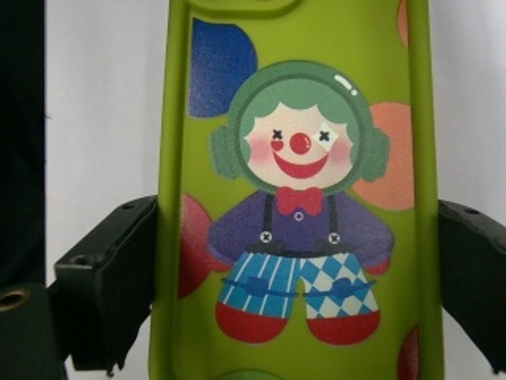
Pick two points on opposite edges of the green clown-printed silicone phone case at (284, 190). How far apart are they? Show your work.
Actual span ~ 6.4 cm
Edges: (160, 190), (435, 190)
Span in the image = 435 - 160 = 275 px
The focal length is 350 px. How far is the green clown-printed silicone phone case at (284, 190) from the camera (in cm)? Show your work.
Depth = focal length * actual span / span in the image = 350 * 6.4 / 275 = 8.1 cm
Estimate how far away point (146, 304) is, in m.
0.075
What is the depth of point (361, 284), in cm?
7.7
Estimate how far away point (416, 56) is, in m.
0.084
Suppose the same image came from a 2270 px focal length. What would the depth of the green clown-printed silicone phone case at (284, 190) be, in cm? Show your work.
Depth = focal length * actual span / span in the image = 2270 * 6.4 / 275 = 52.8 cm
